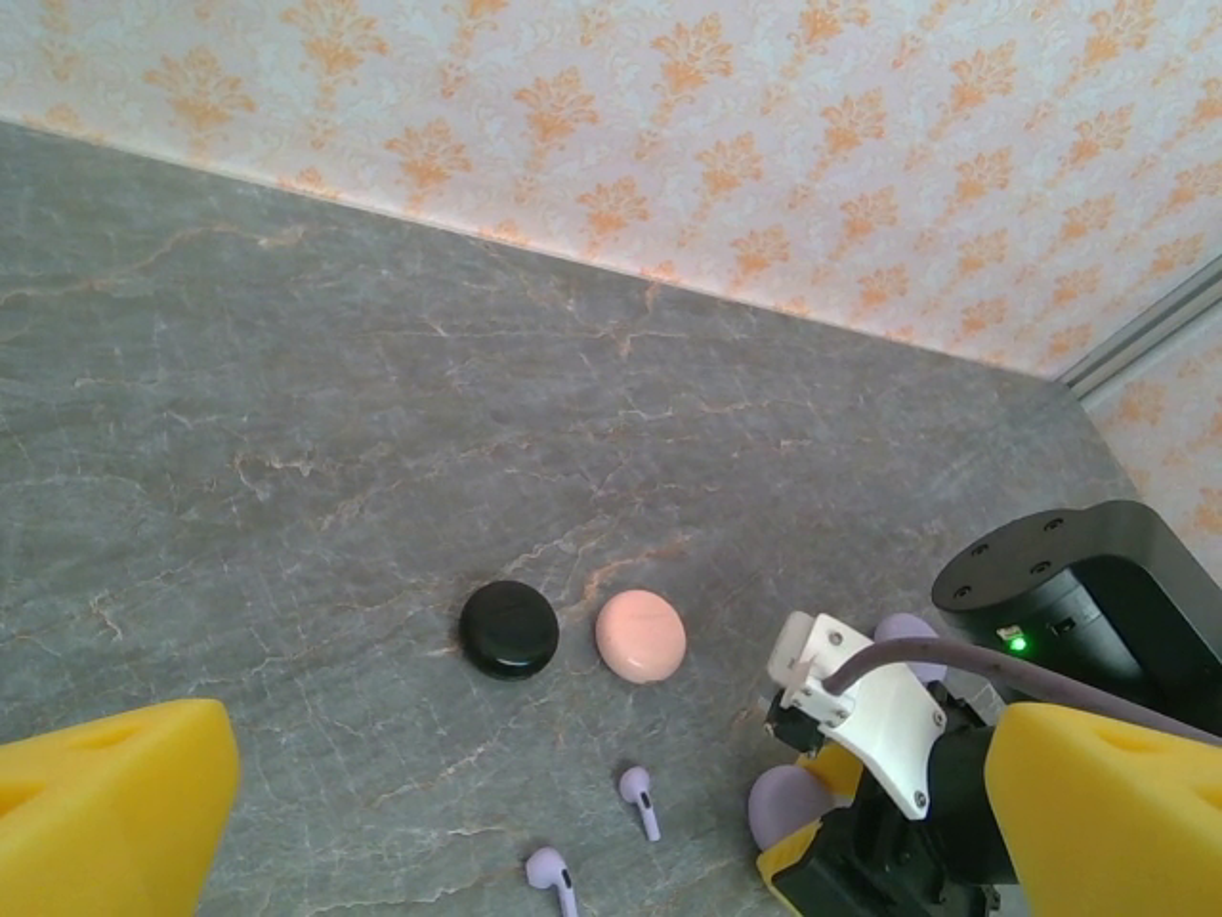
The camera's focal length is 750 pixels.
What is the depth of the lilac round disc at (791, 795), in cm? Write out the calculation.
Physical size ≈ 4.2 cm
Edge pixels: (749, 820), (818, 780)
Size in the image = sqrt((818 - 749)^2 + (820 - 780)^2) = 80 px
Distance = focal length * physical size / size in the image = 750 * 4.2 / 80 = 39.4 cm
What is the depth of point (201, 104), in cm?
46.3
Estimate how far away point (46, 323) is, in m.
0.367
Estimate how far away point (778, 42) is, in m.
0.496
